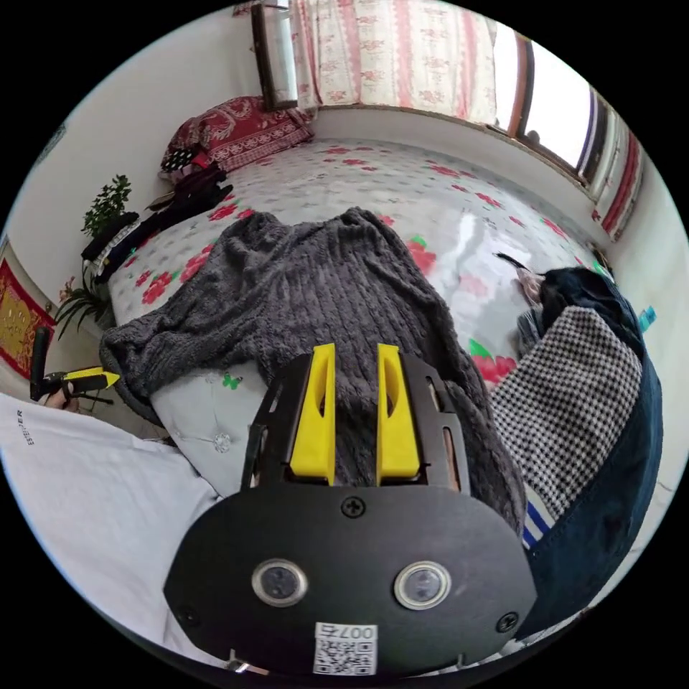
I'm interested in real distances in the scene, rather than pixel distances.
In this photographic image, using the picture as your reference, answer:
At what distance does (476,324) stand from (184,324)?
2.384 feet

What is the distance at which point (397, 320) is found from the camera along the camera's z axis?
0.405 meters

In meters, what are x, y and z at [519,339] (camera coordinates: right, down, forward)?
(0.470, -0.036, 0.410)

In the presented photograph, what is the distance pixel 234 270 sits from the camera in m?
0.501

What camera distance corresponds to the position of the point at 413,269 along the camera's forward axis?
0.446 metres

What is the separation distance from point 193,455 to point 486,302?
789 mm

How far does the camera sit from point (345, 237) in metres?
0.499

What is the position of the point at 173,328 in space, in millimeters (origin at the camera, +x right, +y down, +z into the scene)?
(-438, -64, 419)

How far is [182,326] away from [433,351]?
0.580m

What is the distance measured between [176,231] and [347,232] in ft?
3.339

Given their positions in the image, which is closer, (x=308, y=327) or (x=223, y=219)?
(x=308, y=327)

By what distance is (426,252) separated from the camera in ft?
1.779

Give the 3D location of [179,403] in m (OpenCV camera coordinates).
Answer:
(-0.367, 0.115, 0.363)

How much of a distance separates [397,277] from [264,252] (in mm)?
366

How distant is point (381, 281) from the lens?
1.473 feet

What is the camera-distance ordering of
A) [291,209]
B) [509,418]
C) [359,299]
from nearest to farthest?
[509,418] → [359,299] → [291,209]

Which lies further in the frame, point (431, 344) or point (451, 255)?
point (451, 255)

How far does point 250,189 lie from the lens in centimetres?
88.4

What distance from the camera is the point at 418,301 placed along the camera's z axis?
0.401 metres

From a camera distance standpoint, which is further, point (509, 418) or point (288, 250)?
point (288, 250)

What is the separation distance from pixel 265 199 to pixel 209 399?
3.095 ft

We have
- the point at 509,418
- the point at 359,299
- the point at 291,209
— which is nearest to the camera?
the point at 509,418

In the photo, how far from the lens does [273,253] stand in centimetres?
46.8
